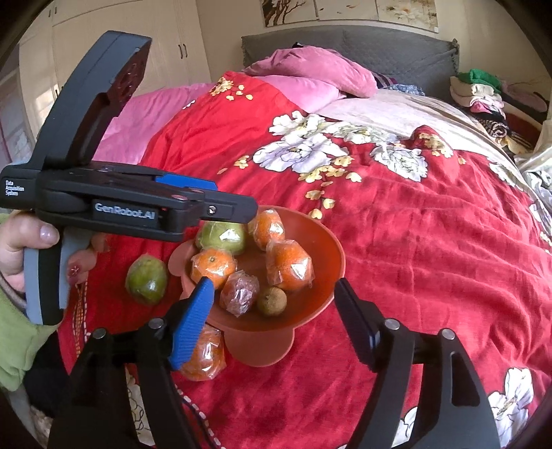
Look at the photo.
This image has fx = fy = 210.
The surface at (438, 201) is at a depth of 19.9 cm.
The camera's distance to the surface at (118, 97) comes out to 8.8 cm.
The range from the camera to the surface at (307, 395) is 10.3 cm.
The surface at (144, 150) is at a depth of 35.5 cm.
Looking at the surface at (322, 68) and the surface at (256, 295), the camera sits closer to the surface at (256, 295).
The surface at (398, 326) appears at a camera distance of 6.8 cm.
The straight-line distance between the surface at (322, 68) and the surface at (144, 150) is 76.0 cm.
